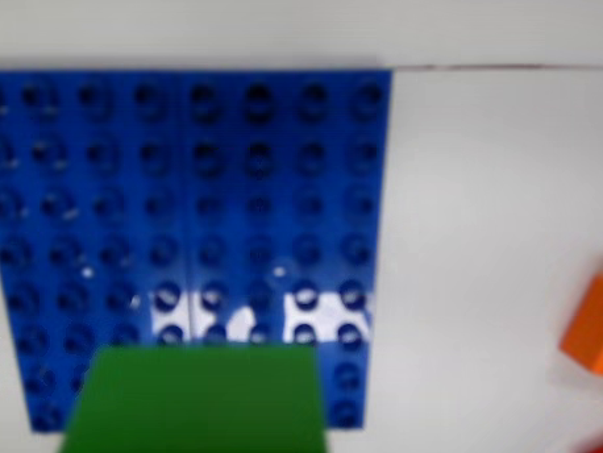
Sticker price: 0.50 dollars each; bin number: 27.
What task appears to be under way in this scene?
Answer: It looks like a block is being placed on a blue studded baseplate.
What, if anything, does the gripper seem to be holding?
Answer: No gripper fingers are clearly visible, but a green block close to the camera may be in its grasp.
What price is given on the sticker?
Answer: The sticker price is 0.50 dollars each.
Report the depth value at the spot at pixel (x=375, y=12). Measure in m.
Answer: 0.321
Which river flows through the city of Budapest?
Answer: The Danube
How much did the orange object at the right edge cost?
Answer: Can't tell from the photo.
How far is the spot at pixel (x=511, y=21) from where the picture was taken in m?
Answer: 0.325
